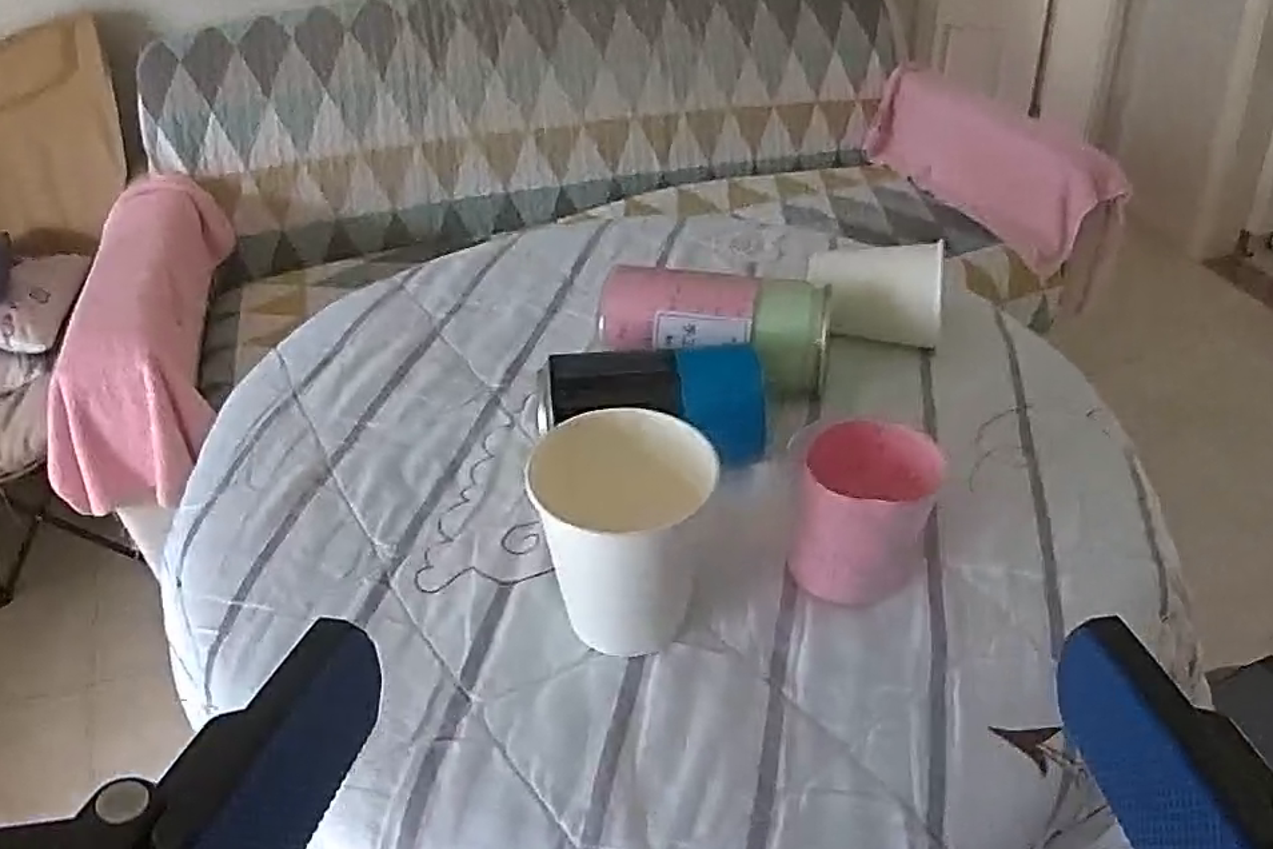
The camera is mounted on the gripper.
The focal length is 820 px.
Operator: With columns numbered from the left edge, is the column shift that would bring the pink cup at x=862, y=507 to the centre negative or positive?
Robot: negative
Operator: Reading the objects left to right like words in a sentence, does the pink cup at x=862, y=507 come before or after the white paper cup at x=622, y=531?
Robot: after
